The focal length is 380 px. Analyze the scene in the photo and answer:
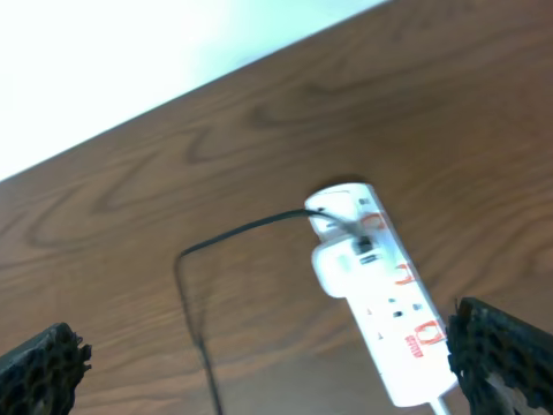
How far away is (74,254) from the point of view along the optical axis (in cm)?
44.9

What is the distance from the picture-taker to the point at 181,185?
44.9 centimetres

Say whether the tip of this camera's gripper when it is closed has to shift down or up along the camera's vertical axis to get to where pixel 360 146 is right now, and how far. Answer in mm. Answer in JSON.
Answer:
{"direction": "up", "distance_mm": 101}

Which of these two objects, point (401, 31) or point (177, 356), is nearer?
point (177, 356)

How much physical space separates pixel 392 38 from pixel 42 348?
482mm

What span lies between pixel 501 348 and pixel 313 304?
311mm

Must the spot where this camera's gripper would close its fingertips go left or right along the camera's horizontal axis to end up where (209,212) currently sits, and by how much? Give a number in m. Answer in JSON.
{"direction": "left", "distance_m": 0.072}

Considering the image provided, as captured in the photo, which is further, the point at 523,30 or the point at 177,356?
the point at 523,30

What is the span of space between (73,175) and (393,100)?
0.416m

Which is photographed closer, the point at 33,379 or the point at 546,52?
the point at 33,379

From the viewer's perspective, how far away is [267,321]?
1.263ft

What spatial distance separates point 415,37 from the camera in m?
0.449

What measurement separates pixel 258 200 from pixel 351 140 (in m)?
0.124

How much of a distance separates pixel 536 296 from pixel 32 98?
21.66 inches

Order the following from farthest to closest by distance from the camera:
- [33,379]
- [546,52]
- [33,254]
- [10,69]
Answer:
1. [33,254]
2. [546,52]
3. [10,69]
4. [33,379]

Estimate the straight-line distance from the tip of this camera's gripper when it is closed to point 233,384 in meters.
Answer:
0.315

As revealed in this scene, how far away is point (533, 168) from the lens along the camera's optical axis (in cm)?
38.3

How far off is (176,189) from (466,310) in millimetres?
397

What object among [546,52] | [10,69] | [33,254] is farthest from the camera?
[33,254]

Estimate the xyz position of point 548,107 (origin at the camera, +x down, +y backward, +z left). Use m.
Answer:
(-0.102, -0.397, -0.277)

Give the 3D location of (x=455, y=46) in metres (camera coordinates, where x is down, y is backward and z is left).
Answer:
(-0.183, -0.436, -0.203)

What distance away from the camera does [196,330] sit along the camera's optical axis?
395 mm

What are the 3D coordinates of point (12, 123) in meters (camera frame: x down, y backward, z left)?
(-0.100, -0.422, 0.315)

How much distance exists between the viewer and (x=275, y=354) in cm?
37.5

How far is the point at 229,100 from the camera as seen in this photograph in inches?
18.56

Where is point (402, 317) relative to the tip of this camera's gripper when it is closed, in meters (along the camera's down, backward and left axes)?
(0.063, -0.245, -0.118)

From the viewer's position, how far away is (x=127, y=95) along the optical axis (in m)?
0.453
